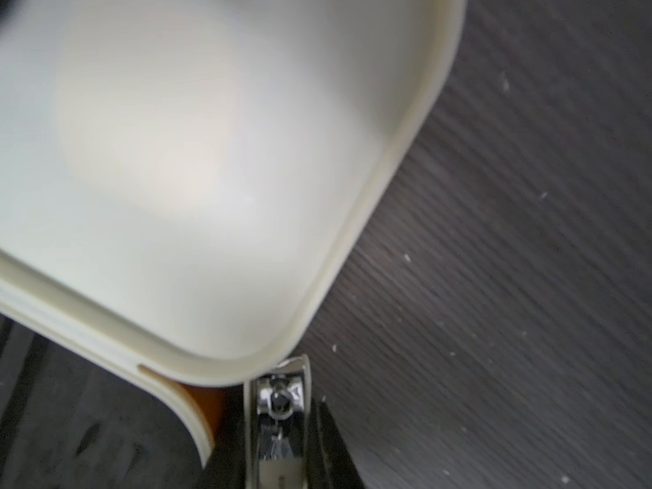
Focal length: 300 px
Looking at this photo, what's the depth of the point at (68, 464)? Answer in cm. Answer in a sentence.
The range from the camera to the point at (68, 464) is 8.0 centimetres.
between the point at (137, 229) and the point at (524, 405) which is further from camera
Answer in a sentence.
In terms of distance to the camera, between the point at (137, 229) and the point at (524, 405) the larger belongs to the point at (524, 405).
Camera distance of the point at (530, 455)? Answer in cm. Answer in a sentence.
The point at (530, 455) has a depth from the camera of 10.2 centimetres.
Answer this for the image: the point at (399, 332) closer to the camera than the point at (256, 411)? Write 1 for yes and 0 for no.
0
